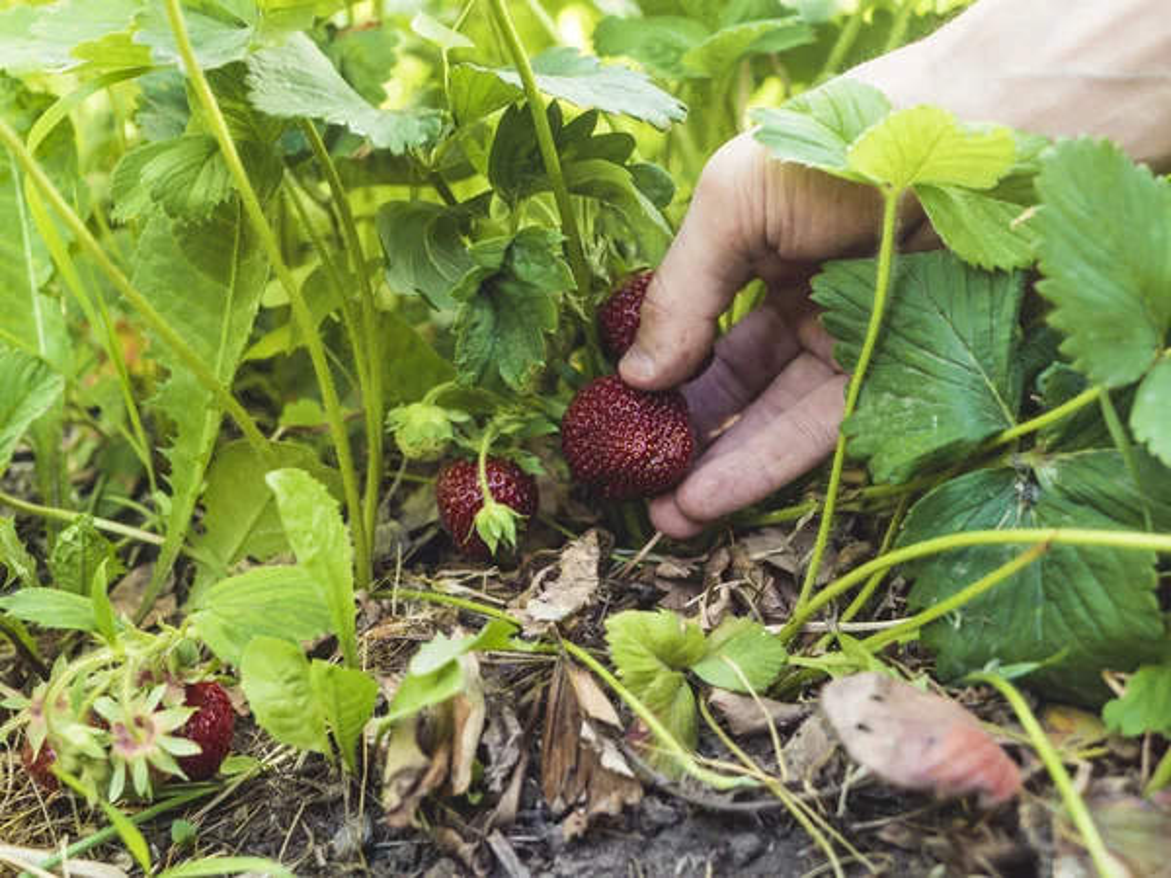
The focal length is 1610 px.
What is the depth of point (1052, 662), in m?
0.320
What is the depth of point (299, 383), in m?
0.481
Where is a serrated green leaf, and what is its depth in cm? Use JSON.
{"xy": [209, 324], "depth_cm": 41.0}
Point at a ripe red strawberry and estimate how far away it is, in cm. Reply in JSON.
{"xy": [627, 439], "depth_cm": 37.8}
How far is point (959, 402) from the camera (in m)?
0.344
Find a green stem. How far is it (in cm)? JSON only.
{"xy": [367, 319], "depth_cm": 39.1}
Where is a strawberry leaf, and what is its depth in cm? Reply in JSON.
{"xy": [1037, 598], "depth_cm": 32.4}
